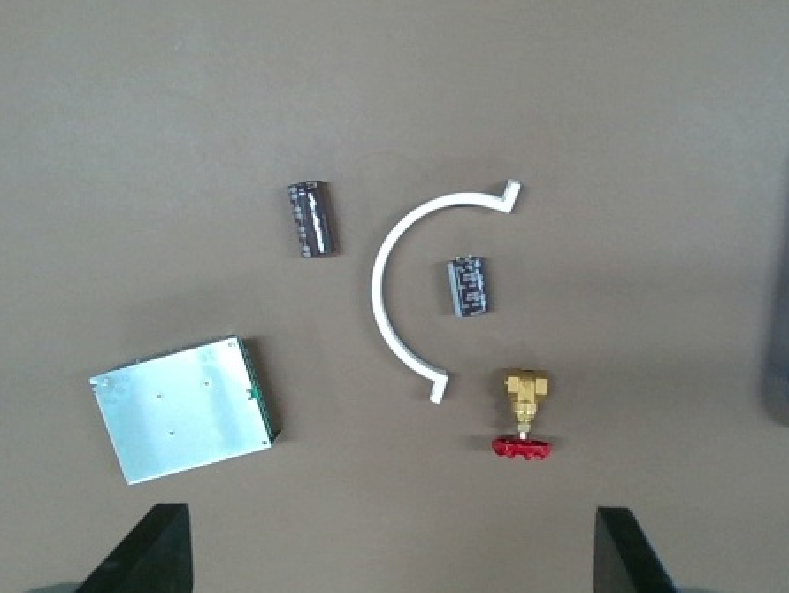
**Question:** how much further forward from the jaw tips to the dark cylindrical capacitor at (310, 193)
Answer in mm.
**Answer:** 411 millimetres.

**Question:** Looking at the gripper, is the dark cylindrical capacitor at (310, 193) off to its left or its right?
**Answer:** Left.

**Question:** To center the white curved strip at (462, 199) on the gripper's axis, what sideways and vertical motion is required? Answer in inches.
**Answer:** 1.3 inches right and 3.8 inches up.

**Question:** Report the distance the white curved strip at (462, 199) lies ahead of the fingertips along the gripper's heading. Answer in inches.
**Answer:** 16.2 inches.

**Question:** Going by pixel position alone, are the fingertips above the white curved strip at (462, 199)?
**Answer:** No.

